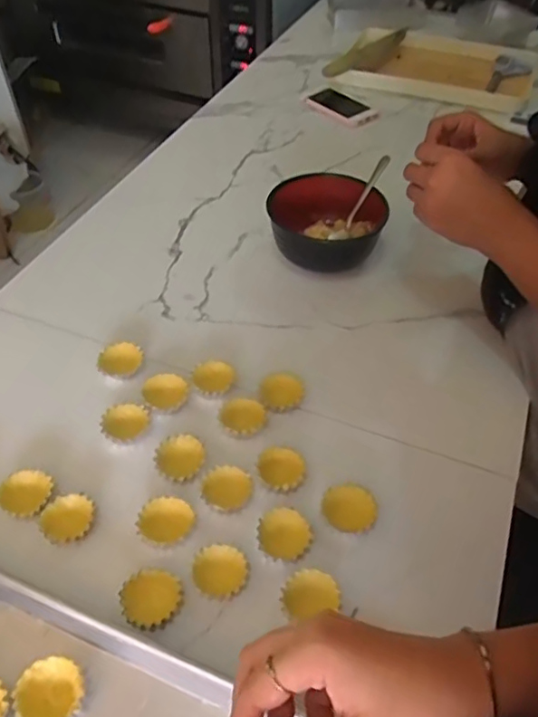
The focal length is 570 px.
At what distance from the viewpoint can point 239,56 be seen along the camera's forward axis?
7.249 ft

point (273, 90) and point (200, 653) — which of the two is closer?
point (200, 653)

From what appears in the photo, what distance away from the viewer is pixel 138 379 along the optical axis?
0.60 meters

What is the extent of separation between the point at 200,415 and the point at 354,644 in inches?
12.70

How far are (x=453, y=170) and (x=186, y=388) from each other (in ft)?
1.05

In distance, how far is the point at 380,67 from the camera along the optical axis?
48.55 inches

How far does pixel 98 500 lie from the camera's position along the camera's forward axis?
50.5 cm

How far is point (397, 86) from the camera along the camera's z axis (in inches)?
39.68

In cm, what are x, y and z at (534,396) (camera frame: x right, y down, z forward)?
(26.5, 3.9, 56.7)

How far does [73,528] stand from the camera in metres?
0.47

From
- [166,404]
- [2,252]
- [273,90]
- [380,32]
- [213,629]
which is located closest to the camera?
[213,629]

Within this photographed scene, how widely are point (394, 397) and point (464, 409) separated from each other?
69 mm

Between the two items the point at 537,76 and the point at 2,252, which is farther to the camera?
the point at 2,252

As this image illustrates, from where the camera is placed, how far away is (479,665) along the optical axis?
0.28 metres

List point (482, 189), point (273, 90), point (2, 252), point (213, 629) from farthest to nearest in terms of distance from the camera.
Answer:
1. point (2, 252)
2. point (273, 90)
3. point (482, 189)
4. point (213, 629)

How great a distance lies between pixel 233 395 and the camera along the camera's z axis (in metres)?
0.57

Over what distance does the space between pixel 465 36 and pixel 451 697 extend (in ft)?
3.98

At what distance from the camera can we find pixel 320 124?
0.98m

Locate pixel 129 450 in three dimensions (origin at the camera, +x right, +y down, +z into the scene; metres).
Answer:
(-0.131, 0.087, 0.543)

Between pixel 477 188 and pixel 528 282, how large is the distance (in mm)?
94

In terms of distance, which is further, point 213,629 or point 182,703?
point 213,629

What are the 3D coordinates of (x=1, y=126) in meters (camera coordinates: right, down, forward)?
(-0.976, -0.847, 2.122)

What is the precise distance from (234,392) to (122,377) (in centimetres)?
11.7
